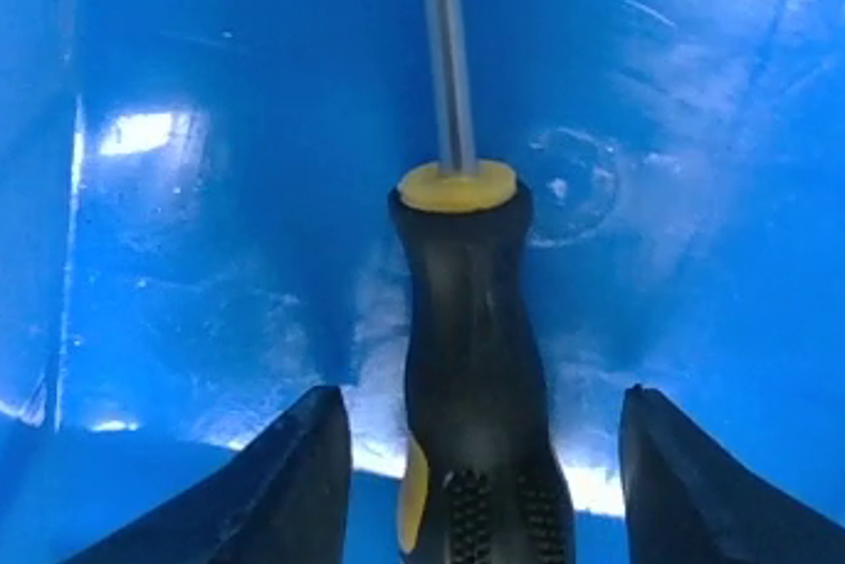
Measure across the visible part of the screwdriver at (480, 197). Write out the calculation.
Actual size ~ 1.8 cm
Opposite edges: (391, 199), (529, 196)
Apparent size = sqrt((529 - 391)**2 + (199 - 196)**2) = 138 px
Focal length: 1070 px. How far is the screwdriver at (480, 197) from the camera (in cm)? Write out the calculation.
Depth = focal length * actual size / apparent size = 1070 * 1.8 / 138 = 14.0 cm
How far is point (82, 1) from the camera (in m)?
0.14
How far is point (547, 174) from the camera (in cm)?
15.4
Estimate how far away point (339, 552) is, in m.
0.14
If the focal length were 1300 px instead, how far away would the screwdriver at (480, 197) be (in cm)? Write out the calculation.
Depth = focal length * actual size / apparent size = 1300 * 1.8 / 138 = 17.0 cm
